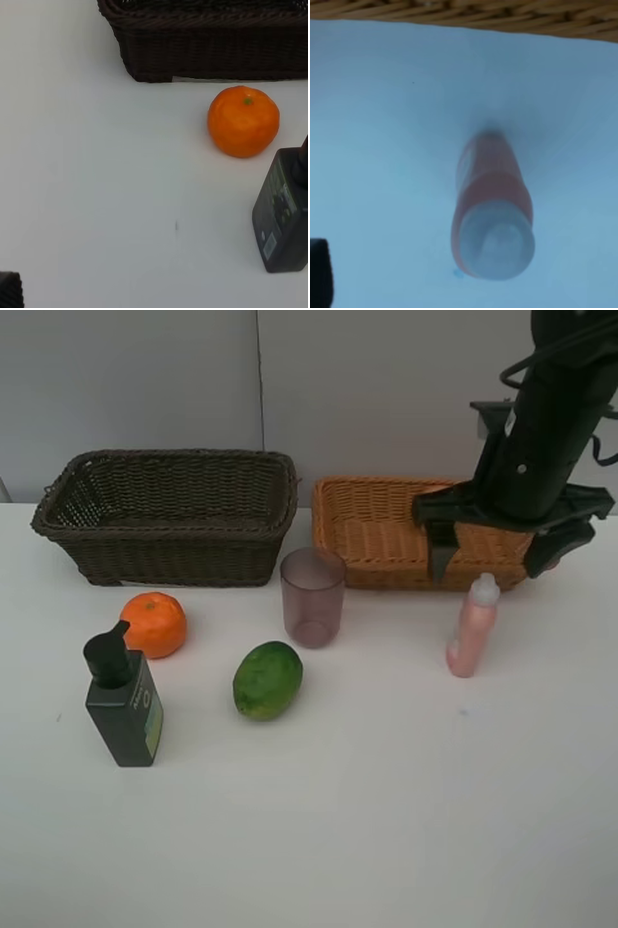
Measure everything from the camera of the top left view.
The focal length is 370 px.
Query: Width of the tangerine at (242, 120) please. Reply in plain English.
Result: From the image, the width of the tangerine at (242, 120) is estimated at 3.1 inches.
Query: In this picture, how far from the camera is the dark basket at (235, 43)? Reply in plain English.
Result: From the lens, the dark basket at (235, 43) is about 17.3 inches away.
